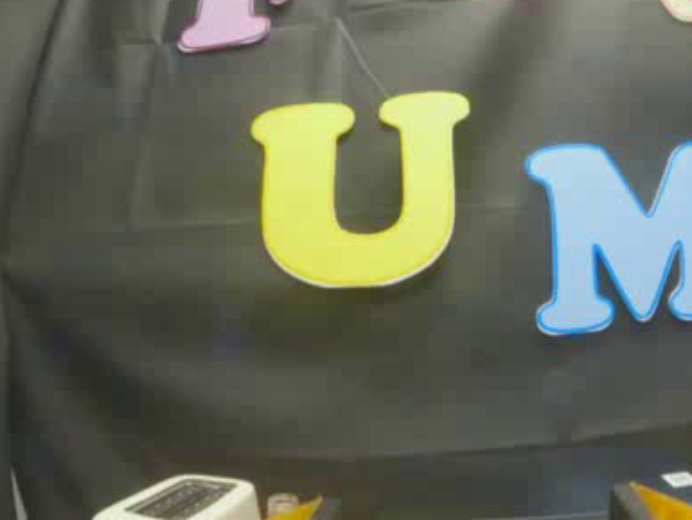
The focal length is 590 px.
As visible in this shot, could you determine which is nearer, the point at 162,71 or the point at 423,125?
the point at 423,125

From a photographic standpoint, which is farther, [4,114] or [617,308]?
[4,114]

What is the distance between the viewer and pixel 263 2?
1.04 meters

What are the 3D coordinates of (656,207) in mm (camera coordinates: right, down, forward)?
(467, -89, 776)

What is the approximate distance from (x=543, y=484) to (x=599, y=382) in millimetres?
294

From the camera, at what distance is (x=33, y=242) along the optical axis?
93.7cm

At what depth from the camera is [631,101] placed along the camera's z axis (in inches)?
32.20

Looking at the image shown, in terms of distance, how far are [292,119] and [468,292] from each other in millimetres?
427

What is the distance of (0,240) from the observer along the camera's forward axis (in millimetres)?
914

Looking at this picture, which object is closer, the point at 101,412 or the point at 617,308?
the point at 617,308

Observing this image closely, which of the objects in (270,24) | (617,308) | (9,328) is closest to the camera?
(617,308)

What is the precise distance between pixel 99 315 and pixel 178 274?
16.9cm

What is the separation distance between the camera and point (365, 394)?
82.3cm

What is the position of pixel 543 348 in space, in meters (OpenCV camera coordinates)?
(0.280, 0.147, 0.782)

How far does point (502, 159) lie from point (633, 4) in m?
0.44

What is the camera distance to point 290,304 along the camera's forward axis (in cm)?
85.2

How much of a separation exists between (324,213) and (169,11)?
2.074 ft

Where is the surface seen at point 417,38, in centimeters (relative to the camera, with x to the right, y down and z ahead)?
(11.2, -43.5, 92.6)

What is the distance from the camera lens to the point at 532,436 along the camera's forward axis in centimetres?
77.3

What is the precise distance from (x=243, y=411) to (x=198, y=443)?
0.11 m

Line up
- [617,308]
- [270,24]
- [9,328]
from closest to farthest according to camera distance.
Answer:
[617,308], [9,328], [270,24]

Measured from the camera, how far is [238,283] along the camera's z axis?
87.1 cm

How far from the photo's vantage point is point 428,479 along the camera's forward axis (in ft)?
1.95
